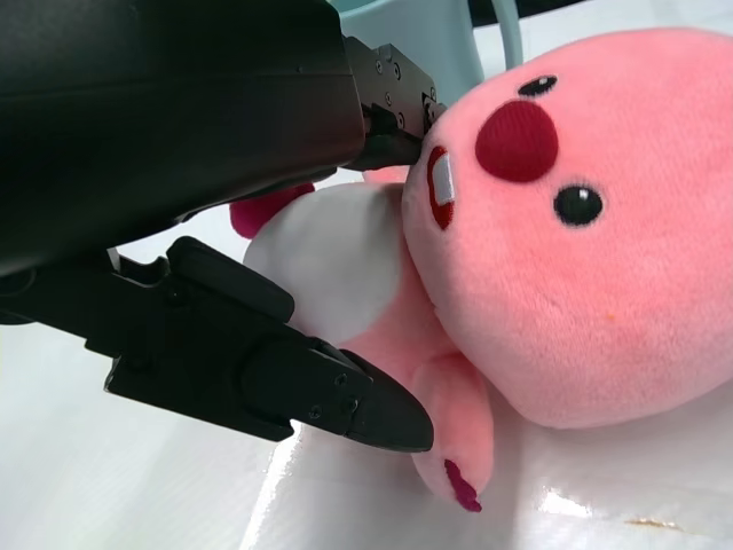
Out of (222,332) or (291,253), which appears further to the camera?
(291,253)

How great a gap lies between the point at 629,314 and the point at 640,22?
294 mm

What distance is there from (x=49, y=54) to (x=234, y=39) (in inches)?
0.97

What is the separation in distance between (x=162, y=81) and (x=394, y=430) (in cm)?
8.7

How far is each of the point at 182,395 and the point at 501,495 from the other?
0.377ft

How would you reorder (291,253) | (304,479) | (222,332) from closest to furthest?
1. (222,332)
2. (291,253)
3. (304,479)

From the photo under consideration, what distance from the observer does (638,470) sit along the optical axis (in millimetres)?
140

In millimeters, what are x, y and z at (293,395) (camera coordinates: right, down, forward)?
(-17, 26, 96)

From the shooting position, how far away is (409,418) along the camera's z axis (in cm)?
11.2

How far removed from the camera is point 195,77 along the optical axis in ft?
0.207

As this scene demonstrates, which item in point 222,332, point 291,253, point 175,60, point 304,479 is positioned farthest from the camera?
point 304,479

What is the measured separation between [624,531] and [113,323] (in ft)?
0.480

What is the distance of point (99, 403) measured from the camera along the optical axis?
10.33 inches

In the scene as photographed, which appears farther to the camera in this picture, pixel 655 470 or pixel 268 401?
pixel 655 470

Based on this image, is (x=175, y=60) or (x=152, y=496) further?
(x=152, y=496)

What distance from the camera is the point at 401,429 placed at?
111 mm

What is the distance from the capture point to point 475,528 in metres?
0.148

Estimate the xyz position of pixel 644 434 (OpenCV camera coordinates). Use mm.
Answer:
(88, 52, 146)

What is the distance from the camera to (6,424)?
285 mm

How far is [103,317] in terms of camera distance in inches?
3.00

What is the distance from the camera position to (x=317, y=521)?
16.8cm

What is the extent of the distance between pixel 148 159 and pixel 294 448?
15.9 cm

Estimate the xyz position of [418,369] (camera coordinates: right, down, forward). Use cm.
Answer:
(1.4, 2.9, 14.0)
